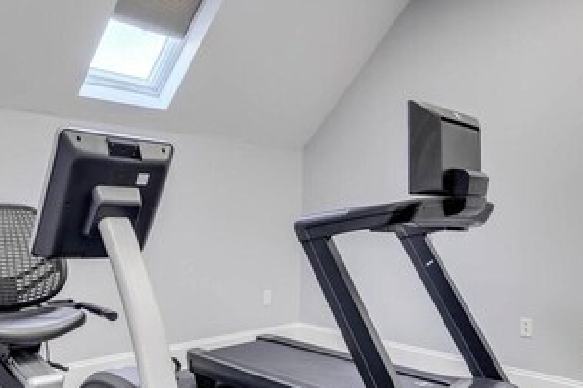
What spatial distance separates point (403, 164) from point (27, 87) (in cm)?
234

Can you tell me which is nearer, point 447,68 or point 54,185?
point 54,185

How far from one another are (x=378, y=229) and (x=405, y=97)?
6.51 feet

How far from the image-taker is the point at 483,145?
10.8 ft

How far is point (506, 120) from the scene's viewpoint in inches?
127

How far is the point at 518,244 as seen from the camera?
313 centimetres

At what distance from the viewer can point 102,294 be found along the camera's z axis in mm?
3407

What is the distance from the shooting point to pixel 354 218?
6.91 feet

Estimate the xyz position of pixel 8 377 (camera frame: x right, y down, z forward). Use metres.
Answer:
(-0.94, 0.62, 1.82)

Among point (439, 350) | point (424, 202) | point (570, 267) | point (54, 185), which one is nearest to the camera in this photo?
point (54, 185)

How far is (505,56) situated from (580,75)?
0.47m

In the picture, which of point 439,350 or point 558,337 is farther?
point 439,350

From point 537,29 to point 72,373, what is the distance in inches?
134

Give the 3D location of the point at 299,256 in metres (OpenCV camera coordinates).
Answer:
(0.08, 0.54, 4.51)

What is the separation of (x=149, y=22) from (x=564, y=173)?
8.47 feet

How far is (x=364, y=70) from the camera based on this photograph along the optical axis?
4.10 meters

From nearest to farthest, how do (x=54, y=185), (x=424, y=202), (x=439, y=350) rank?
1. (x=54, y=185)
2. (x=424, y=202)
3. (x=439, y=350)

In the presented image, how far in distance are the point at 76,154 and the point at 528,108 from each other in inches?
105

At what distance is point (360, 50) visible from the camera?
400 centimetres

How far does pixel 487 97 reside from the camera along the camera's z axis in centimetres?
332

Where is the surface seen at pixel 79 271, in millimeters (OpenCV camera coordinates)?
(-1273, 485, 3330)

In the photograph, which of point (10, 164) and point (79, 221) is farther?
point (10, 164)

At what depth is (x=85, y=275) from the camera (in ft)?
11.0
